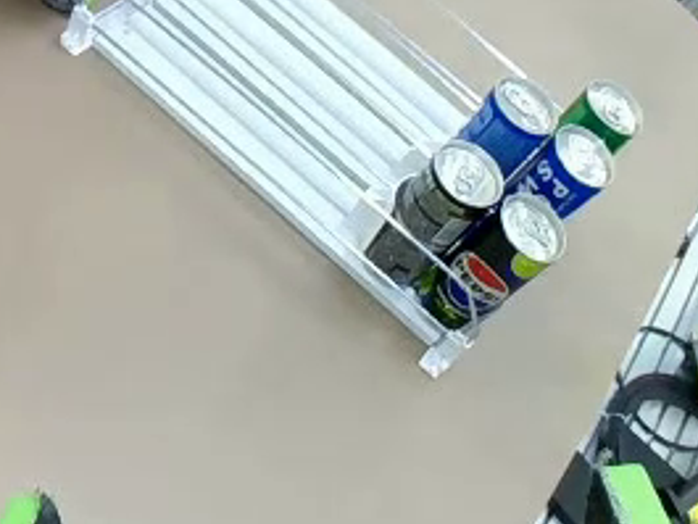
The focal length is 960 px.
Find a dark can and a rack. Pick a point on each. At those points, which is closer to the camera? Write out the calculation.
Dark can: pixel (454, 190), depth ≈ 60.2 cm
Rack: pixel (314, 98), depth ≈ 76.7 cm
Depths: 60.2 < 76.7
Closer to the camera: dark can
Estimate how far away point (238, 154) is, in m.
0.705
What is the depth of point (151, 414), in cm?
58.6
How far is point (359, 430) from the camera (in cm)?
63.2
